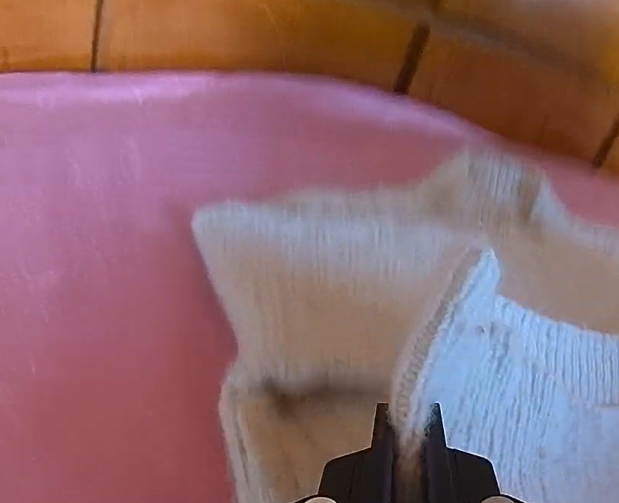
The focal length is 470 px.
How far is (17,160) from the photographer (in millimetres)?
325

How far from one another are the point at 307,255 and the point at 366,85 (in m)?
0.351

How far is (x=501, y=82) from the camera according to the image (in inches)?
22.84

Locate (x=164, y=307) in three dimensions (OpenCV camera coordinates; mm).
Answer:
(-79, 28, 244)

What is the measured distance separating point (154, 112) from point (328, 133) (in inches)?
6.72

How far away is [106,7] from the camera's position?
1.478 ft

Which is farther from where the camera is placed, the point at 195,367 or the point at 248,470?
the point at 195,367

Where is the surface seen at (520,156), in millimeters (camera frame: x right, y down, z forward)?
(269, -130, 561)

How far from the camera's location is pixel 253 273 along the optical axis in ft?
0.887

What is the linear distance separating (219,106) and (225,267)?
241 millimetres

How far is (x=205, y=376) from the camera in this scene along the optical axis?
0.705 feet

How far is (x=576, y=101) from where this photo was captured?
0.606m

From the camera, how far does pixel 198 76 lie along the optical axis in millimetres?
491

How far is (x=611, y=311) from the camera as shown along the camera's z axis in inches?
12.00

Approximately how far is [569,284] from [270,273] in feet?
0.736

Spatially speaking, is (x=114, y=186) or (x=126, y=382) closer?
(x=126, y=382)

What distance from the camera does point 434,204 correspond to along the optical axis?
360 mm

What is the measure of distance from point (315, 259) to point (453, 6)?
1.355 feet

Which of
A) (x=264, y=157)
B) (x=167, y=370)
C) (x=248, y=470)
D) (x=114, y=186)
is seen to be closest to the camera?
(x=248, y=470)

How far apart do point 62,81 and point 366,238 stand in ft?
1.292

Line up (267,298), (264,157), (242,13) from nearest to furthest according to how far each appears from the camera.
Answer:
1. (267,298)
2. (264,157)
3. (242,13)

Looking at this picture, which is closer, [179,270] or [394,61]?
[179,270]

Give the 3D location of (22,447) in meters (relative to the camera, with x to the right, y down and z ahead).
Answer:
(-0.130, 0.078, 0.164)
